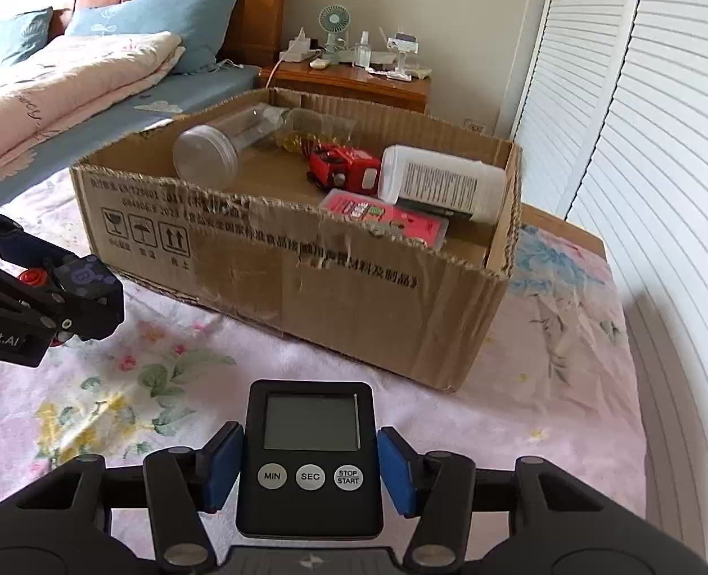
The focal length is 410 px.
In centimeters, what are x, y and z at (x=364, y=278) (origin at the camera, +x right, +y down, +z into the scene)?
(0.4, -0.4, 18.3)

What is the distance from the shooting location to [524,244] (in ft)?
1.153

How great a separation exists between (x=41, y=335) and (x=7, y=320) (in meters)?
0.016

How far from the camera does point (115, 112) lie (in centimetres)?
79.3

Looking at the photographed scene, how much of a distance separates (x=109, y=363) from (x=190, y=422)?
0.204 feet

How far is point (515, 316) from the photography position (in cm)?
27.3

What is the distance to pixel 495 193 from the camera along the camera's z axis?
0.278 m

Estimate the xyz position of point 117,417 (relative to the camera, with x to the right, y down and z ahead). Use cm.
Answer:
(-11.3, 6.1, 17.1)

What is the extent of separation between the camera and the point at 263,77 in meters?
1.090

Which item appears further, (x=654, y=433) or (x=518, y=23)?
(x=518, y=23)

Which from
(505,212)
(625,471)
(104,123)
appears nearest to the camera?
(625,471)

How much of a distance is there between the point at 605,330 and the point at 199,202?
0.287 meters

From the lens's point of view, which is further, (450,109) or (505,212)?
(450,109)

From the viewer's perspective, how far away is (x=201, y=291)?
22.8 centimetres

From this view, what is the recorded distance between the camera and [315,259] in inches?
7.38

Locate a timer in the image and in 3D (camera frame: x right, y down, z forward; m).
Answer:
(311, 457), at (-0.013, 0.055, 0.129)

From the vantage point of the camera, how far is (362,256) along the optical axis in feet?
0.578

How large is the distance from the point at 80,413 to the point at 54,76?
0.930m
